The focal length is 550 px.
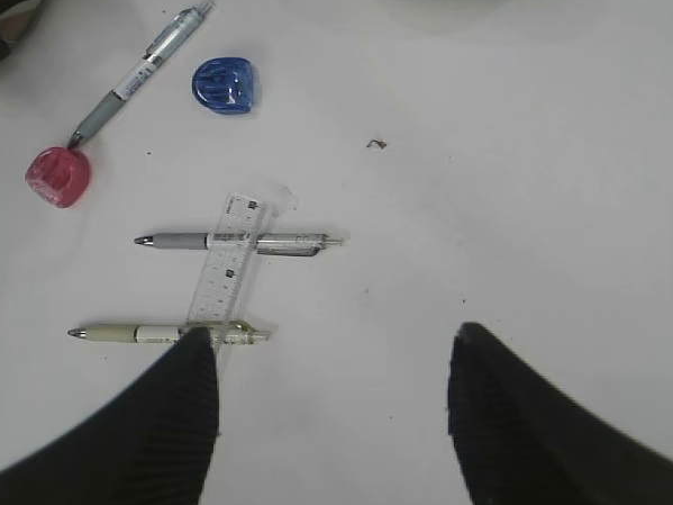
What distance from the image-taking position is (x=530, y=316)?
364 mm

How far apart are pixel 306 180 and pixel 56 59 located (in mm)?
214

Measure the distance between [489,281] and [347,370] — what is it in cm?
11.3

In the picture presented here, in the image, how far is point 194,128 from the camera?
396 millimetres

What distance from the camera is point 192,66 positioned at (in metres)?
0.395

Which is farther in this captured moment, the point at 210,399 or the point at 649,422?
the point at 649,422

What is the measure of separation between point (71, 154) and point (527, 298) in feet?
1.091

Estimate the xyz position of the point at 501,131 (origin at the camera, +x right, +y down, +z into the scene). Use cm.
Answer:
(10.9, -8.0, 36.2)

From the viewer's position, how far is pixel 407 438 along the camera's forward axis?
38.0cm

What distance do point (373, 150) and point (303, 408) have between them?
0.186 meters

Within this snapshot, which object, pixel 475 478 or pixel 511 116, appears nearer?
pixel 475 478

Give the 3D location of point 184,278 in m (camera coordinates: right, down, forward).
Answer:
(-0.110, 0.019, 0.402)

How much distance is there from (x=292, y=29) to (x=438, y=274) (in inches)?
7.82

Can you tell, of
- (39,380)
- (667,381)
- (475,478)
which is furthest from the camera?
(39,380)

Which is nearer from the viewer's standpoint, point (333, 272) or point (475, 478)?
point (475, 478)

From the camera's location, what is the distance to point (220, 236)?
0.385 meters

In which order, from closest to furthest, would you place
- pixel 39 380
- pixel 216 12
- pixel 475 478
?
pixel 475 478, pixel 216 12, pixel 39 380

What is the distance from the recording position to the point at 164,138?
401mm

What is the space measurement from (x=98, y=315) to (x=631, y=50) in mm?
409

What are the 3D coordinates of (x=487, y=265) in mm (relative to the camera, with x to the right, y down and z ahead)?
(100, 9, 367)

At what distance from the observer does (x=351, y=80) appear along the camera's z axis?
0.377 meters

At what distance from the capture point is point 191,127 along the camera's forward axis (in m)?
0.397

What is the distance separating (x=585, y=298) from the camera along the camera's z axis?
0.358 m
